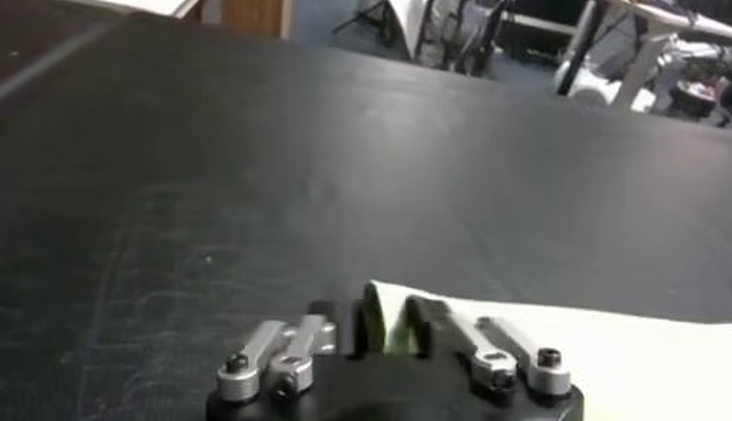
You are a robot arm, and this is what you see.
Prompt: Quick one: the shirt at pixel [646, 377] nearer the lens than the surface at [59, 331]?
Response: Nope.

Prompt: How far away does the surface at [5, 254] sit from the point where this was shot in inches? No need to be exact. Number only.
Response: 8

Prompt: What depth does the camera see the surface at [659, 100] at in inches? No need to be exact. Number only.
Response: 119

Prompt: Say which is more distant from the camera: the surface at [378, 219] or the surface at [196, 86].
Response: surface at [196, 86]

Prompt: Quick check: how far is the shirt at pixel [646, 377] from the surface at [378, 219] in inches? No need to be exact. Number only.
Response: 6

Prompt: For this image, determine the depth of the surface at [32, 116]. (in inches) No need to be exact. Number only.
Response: 12

